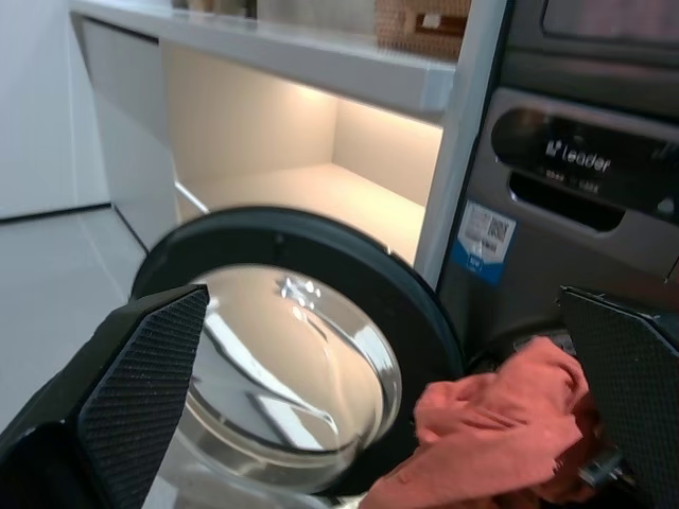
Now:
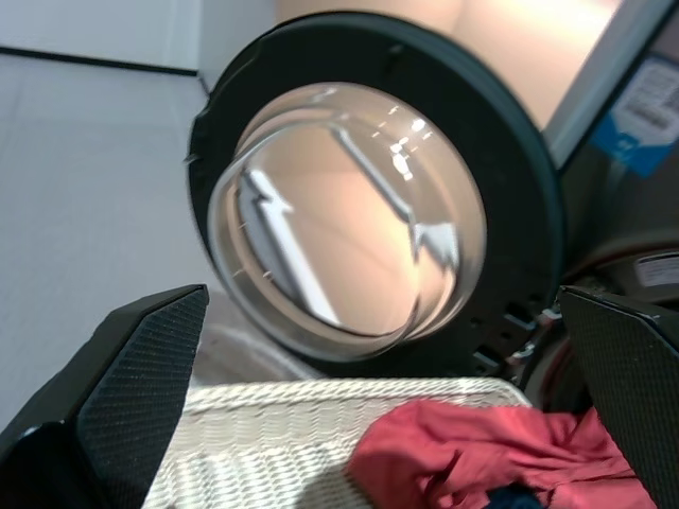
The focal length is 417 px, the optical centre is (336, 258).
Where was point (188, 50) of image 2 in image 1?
[97, 184]
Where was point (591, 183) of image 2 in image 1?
[462, 289]
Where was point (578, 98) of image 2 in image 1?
[432, 229]
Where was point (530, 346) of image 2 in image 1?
hidden
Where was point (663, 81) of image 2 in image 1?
[481, 216]
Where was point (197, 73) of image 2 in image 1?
[111, 205]
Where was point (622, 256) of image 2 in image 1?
[501, 341]
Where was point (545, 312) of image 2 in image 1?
hidden
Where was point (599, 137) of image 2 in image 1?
[456, 257]
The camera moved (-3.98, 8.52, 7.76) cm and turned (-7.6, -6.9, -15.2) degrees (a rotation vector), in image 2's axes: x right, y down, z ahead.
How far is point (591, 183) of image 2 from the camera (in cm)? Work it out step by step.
In image 1: (462, 289)
Lens distortion: small
Corrected for the turn = (462, 289) rotated by (7.6, 6.9, 15.2) degrees = (512, 274)
Disparity in y = 274 - 183 = 91 px
Pixels from centre = 274 - 258 = 16 px
Depth = (focal length * move down - pixels from centre * move ahead) / disparity = (417 * 8.52 - 16 * 7.76) / 91 = (3552.84 - 124.16) / 91 = 3428.68 / 91 = 37.7 cm
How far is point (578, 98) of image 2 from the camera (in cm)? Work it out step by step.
In image 1: (432, 229)
Lens distortion: small
Corrected for the turn = (432, 229) rotated by (7.6, 6.9, 15.2) degrees = (500, 206)
Disparity in y = 206 - 98 = 108 px
Pixels from centre = 206 - 258 = -52 px
Depth = (focal length * move down - pixels from centre * move ahead) / disparity = (417 * 8.52 - (-52) * 7.76) / 108 = (3552.84 - (-403.52)) / 108 = 3956.36 / 108 = 36.6 cm
